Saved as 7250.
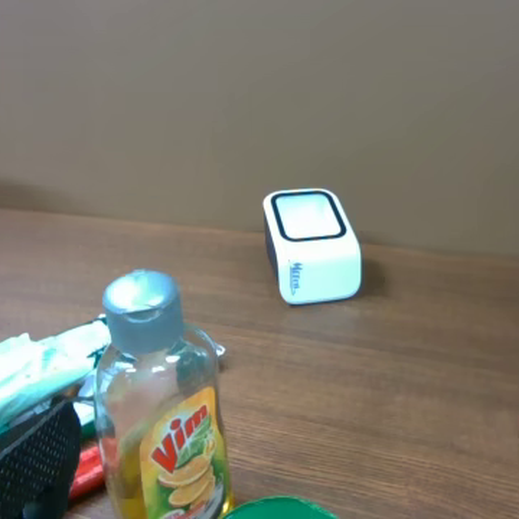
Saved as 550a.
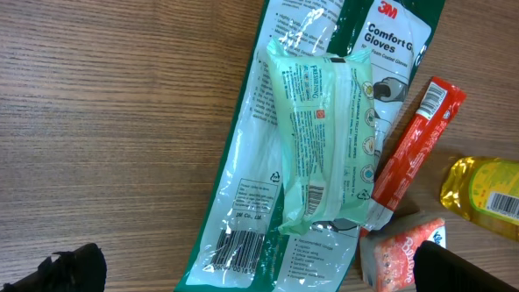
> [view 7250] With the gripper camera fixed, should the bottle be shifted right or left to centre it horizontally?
right
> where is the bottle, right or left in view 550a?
right
